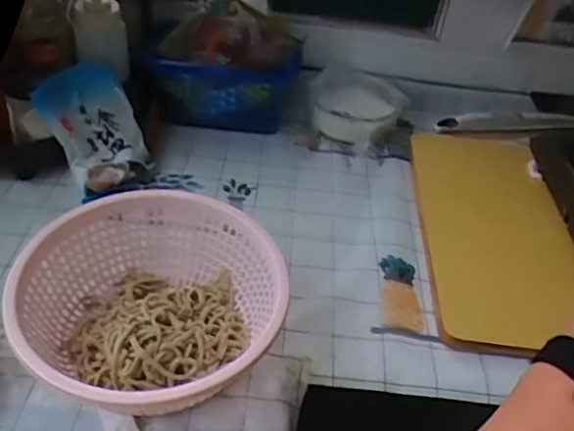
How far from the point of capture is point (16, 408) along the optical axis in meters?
0.52

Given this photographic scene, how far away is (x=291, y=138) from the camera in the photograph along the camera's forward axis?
33.23 inches

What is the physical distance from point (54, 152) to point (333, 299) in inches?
15.54

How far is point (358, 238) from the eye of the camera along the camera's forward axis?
71.8 centimetres

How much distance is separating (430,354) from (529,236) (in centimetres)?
31.1

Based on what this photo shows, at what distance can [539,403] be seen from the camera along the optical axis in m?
0.34

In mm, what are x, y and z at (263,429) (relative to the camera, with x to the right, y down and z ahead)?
(-21, 191, 518)

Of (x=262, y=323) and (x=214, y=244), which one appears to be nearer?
(x=262, y=323)

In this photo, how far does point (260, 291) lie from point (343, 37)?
0.46 m

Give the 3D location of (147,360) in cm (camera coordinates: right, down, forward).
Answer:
(-12.2, 12.7, 50.7)

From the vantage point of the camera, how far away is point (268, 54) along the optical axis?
0.84 m

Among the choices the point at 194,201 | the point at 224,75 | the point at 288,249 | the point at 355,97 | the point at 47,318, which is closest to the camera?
the point at 47,318

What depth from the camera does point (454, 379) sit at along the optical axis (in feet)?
1.90

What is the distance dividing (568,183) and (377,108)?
0.32 meters

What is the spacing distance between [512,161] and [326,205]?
0.897ft

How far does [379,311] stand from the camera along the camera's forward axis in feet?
2.06

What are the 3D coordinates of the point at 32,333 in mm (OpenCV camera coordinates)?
(-226, 105, 517)

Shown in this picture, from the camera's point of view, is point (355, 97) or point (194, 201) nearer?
point (194, 201)

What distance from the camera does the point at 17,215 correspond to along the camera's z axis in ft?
2.24

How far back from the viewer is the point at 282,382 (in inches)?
21.94

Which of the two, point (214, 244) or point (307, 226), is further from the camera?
point (307, 226)

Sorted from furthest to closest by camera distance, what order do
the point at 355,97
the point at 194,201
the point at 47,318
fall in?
the point at 355,97, the point at 194,201, the point at 47,318

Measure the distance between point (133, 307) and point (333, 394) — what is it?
0.21 meters
